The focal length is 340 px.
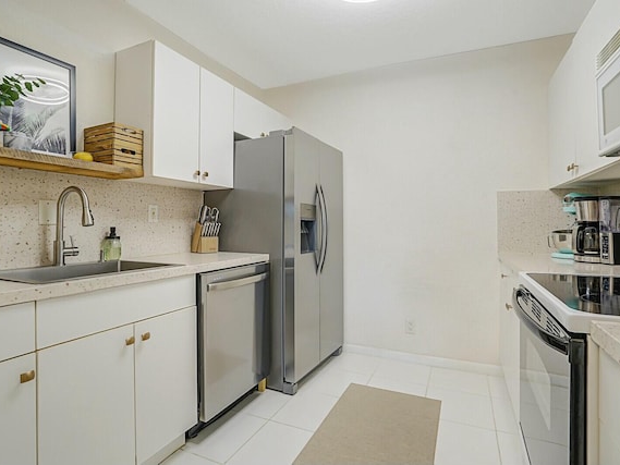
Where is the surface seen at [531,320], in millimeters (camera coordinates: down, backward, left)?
(305, -1135, -765)

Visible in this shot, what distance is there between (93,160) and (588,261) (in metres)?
2.80

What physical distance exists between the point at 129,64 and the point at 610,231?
288 centimetres

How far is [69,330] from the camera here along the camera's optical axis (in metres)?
1.23

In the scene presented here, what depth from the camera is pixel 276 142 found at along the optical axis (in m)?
2.26

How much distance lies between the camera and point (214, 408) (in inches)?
72.3

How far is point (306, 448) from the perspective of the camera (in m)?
1.72

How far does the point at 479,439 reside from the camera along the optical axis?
1.77 m

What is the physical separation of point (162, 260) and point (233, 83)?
185 cm

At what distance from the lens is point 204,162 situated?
2.19 meters

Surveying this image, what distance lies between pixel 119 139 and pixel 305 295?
1.47m

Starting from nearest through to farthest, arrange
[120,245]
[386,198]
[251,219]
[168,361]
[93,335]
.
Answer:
1. [93,335]
2. [168,361]
3. [120,245]
4. [251,219]
5. [386,198]

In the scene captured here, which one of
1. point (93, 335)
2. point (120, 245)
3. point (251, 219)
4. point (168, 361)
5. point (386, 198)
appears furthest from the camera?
point (386, 198)

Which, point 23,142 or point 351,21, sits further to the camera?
point 351,21

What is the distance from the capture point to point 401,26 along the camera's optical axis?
225 centimetres

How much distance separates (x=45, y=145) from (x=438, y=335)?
2.85 m

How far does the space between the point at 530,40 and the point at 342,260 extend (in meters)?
2.19

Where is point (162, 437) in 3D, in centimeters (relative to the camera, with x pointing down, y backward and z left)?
(95, -158, 68)

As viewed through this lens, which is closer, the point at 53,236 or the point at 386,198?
the point at 53,236

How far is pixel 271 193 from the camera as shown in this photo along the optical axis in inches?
90.0

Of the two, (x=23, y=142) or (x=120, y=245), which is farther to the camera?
(x=120, y=245)

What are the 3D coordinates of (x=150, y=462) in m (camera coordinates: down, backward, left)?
(1.05, -1.56, 0.73)

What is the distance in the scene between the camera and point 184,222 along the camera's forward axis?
2489mm
